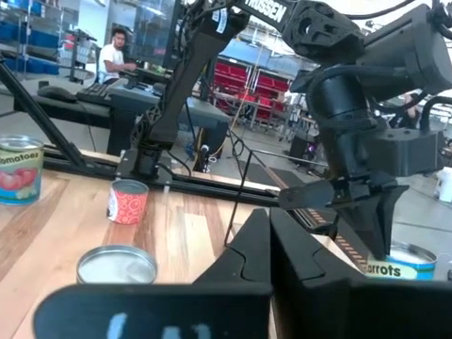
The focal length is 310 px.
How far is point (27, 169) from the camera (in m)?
0.485
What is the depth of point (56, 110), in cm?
99.8
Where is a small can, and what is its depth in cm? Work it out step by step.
Position in the image: (17, 149)
Edges: (16, 205), (19, 135)
Apparent size = sqrt((19 - 16)^2 + (205 - 135)^2) = 70 px
Real size ≈ 11.4 cm
Distance from the camera = focal length * real size / apparent size = 310 * 11.4 / 70 = 50.5 cm
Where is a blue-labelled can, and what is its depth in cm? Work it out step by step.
Position in the image: (411, 255)
Edges: (390, 254), (435, 268)
Apparent size = sqrt((435 - 390)^2 + (268 - 254)^2) = 47 px
Real size ≈ 4.9 cm
Distance from the camera = focal length * real size / apparent size = 310 * 4.9 / 47 = 32.3 cm
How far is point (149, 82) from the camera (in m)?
1.311
